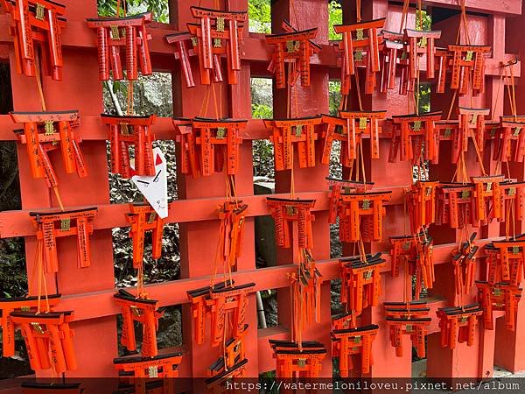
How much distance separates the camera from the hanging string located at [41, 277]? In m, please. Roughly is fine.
~1.45 meters.

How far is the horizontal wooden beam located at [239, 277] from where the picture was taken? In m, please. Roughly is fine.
~1.64 meters.

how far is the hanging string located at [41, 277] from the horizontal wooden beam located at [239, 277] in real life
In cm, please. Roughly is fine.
~47 centimeters.

